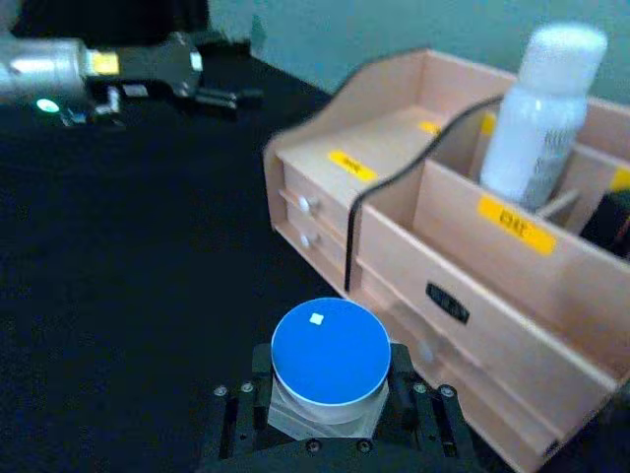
To fit around the blue lid, the fingers should spread 4.7 cm.
The span of the white bottle from edge to edge is 4.3 cm.
Between the white bottle at (543, 108) and the blue lid at (331, 355), the distance is 17.2 cm.
Judging by eye, the blue lid is 15.3 cm from the camera.
